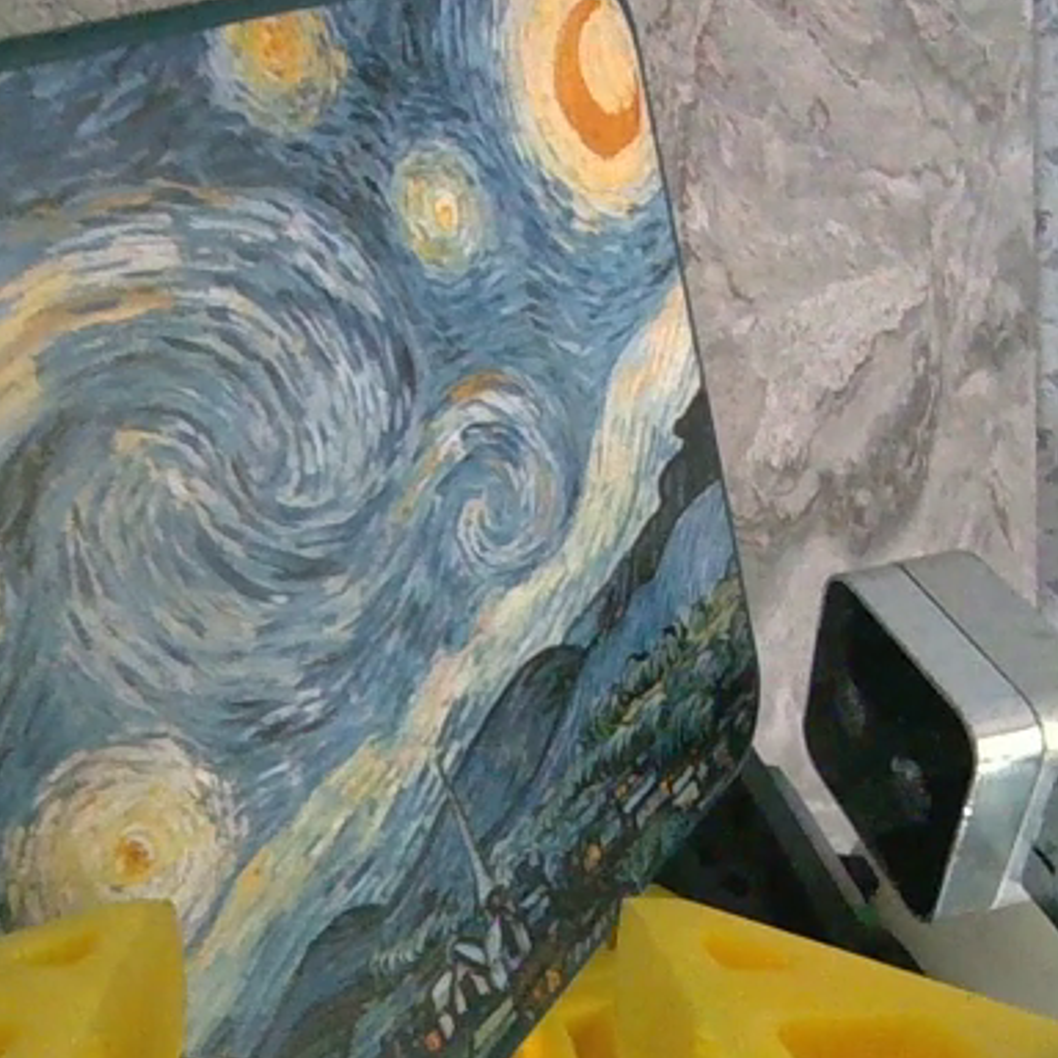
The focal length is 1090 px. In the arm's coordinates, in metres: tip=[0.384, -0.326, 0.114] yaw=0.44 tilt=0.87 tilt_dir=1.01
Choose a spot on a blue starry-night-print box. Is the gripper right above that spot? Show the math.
Blue starry-night-print box: pixel (180, 442)
Going straight down, the gripper lands at: (249, 901)
Gap right in the picture ≈ -0.010 m
Gap up in the picture ≈ 0.045 m
Picture right, in the arm's axes = (cos(yaw), sin(yaw)) = (cos(0.44), sin(0.44)) = (0.905, 0.426)
Picture up, in the arm's axes = (-sin(yaw), cos(yaw)) = (-0.426, 0.905)
Move = gap right · picture right + gap up · picture up = -0.010 · (0.905, 0.426) + 0.045 · (-0.426, 0.905) = (-0.028, 0.036) m
Target = tip + move = (0.384, -0.326) + (-0.028, 0.036) = (0.356, -0.290) m
Length of the move = √((-0.028)² + 0.036²) = 0.046 m
Lined up (within 0.02 m)? 0.046 ≥ 0.02, so no
